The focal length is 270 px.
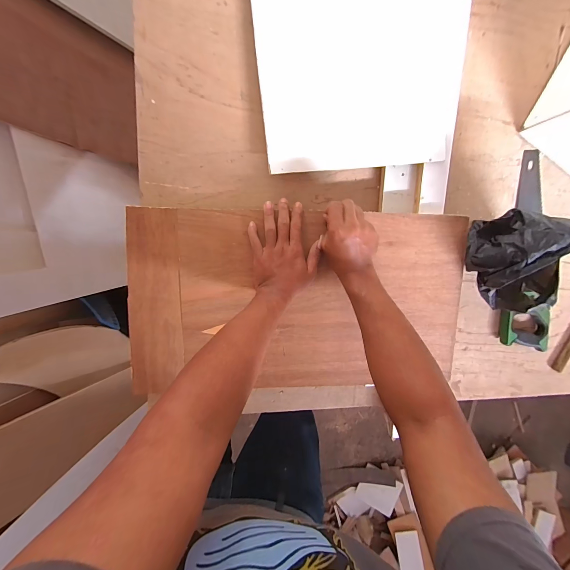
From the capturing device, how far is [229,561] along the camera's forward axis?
0.262 metres

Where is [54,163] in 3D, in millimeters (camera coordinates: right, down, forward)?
(-661, -349, 783)

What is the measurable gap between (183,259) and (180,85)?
0.934 ft

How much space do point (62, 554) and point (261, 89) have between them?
57.5 centimetres

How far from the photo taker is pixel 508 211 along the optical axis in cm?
47.4

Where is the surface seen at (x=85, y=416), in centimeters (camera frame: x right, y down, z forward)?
(-66.1, 43.7, 90.5)

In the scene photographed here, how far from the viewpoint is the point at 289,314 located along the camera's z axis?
521mm

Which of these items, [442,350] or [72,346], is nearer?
[442,350]

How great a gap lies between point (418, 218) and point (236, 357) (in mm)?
409

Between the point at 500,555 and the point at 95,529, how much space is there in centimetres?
31.8

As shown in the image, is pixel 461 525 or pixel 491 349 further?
pixel 491 349

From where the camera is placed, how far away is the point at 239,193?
498 mm

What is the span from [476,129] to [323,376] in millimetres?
576

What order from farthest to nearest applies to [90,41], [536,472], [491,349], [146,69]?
[536,472]
[90,41]
[491,349]
[146,69]

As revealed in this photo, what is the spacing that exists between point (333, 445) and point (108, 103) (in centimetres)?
172.6

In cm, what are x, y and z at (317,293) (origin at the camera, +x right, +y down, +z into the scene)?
(6.2, 1.5, 51.7)

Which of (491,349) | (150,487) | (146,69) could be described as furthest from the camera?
(491,349)

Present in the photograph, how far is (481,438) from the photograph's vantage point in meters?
1.485

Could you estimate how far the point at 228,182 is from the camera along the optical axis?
492 mm

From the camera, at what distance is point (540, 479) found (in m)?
1.383

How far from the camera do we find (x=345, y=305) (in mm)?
516

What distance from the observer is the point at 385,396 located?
390 millimetres

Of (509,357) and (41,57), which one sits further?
(41,57)
